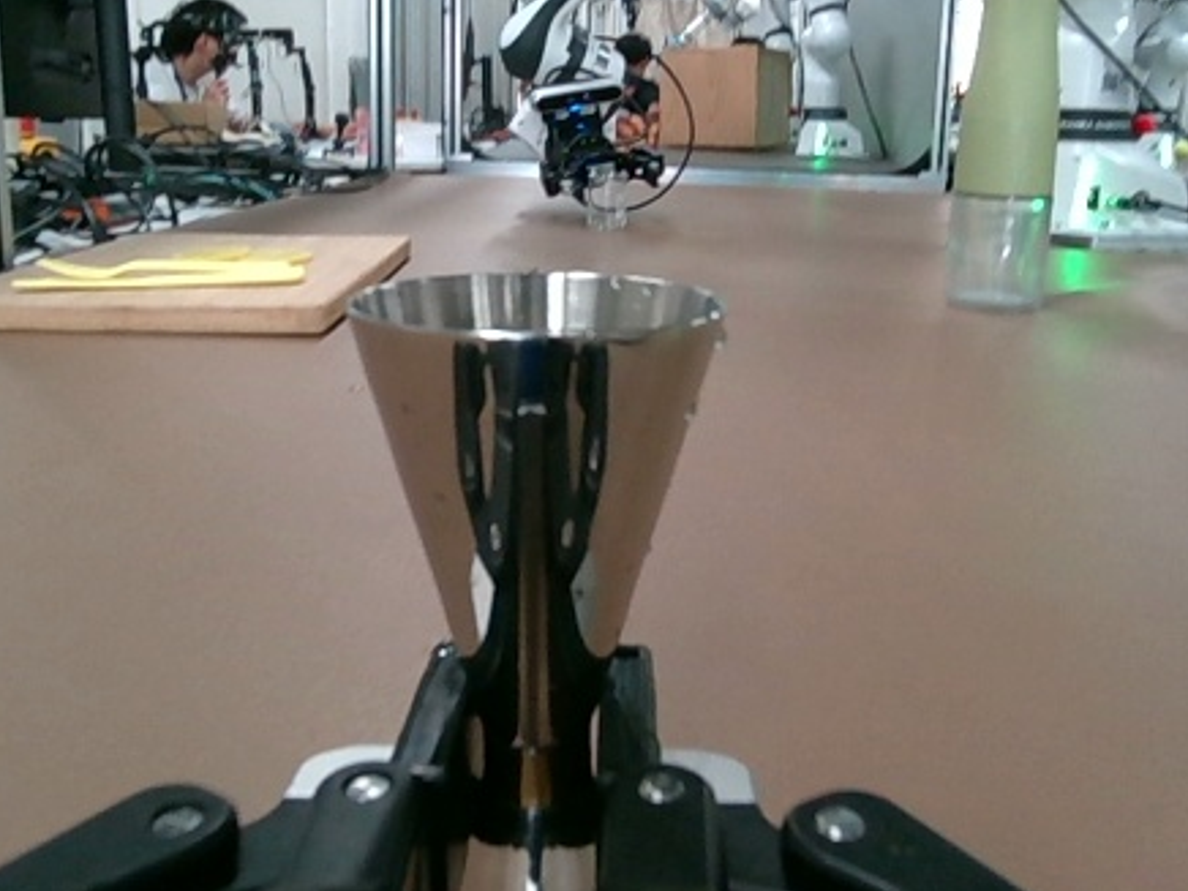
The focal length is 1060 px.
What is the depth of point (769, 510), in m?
0.375
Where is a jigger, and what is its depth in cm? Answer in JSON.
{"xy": [532, 393], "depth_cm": 11.3}
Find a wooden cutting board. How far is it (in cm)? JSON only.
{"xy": [309, 311], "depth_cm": 62.3}
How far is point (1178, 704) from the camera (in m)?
0.255
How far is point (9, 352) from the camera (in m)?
0.570
